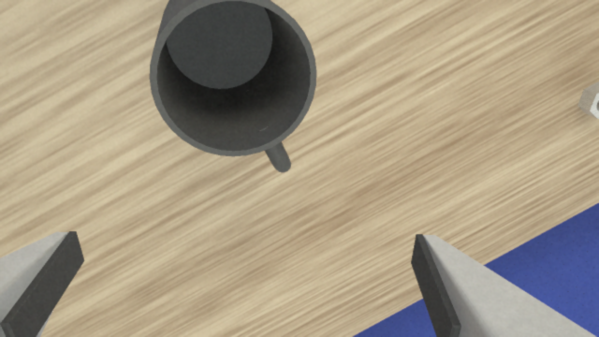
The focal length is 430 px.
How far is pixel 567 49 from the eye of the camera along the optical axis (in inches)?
13.76

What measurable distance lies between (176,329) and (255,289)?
0.264 feet

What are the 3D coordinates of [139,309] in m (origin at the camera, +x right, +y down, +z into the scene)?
(-0.137, 0.120, 0.370)

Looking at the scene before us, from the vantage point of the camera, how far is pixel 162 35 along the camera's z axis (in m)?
0.177

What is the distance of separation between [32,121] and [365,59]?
0.750 ft

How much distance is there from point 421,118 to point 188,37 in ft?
0.618

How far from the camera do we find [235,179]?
33.4cm

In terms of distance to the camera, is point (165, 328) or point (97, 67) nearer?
point (97, 67)

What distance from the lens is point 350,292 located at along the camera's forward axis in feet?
1.377

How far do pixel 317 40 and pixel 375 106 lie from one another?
0.070 m

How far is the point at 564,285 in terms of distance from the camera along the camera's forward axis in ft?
1.974

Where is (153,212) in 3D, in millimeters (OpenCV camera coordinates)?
(-112, 34, 331)

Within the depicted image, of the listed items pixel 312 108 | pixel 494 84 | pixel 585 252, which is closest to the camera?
pixel 312 108

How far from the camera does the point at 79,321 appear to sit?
0.361m

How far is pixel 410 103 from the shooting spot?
33.9cm

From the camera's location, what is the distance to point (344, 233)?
1.260 ft

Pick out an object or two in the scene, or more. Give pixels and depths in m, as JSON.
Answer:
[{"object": "mug", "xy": [232, 76], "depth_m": 0.293}]

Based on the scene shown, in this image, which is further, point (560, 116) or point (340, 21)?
point (560, 116)
